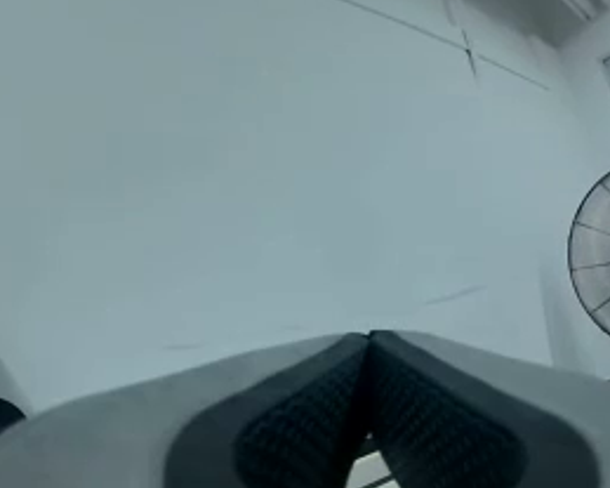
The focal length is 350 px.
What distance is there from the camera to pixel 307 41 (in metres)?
1.041

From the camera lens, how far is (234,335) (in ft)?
2.693

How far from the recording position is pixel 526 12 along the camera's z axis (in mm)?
2005

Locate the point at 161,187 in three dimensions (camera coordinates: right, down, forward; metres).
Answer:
(-0.328, -0.119, 0.795)

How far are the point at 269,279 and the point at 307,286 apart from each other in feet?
0.330

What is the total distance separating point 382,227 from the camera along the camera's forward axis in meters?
1.051

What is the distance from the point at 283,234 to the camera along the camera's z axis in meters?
0.911

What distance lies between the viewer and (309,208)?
95.5 cm

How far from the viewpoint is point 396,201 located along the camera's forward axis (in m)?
1.095

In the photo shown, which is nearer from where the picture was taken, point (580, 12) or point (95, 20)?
point (95, 20)

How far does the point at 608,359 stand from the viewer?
164.2 cm

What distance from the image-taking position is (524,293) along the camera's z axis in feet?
4.358

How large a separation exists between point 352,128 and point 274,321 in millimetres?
617

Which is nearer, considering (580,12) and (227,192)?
(227,192)

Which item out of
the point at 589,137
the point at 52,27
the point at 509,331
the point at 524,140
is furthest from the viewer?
the point at 589,137

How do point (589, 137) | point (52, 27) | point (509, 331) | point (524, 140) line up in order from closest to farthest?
point (52, 27) < point (509, 331) < point (524, 140) < point (589, 137)

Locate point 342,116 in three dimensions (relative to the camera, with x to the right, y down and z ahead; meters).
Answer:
(0.111, -0.395, 1.056)

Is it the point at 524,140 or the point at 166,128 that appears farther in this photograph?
the point at 524,140

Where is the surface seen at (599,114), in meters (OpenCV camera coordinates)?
(2.118, -0.863, 1.911)

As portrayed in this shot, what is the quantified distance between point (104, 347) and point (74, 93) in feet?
1.816

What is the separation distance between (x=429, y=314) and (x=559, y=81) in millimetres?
2212

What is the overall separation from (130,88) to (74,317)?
0.522m

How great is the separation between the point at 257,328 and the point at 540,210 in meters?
1.446
